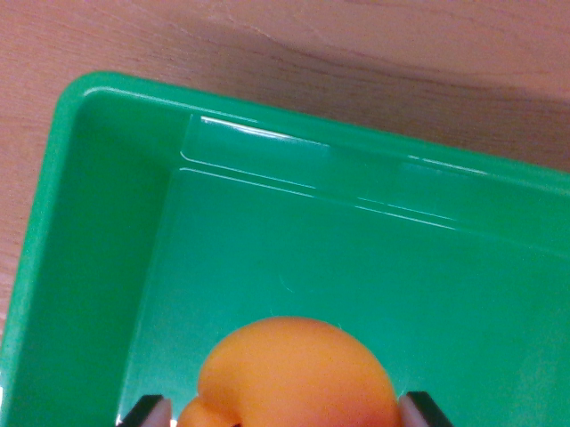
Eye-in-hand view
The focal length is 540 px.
How far is the pale wood-grain table at (x=355, y=53) located from the spot at (x=549, y=349)?
Answer: 25.3 cm
Camera-to-glossy green bin at (x=108, y=116) range?
Answer: Around 28.9 cm.
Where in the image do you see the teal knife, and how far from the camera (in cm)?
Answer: I can't spot any teal knife.
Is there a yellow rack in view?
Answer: no
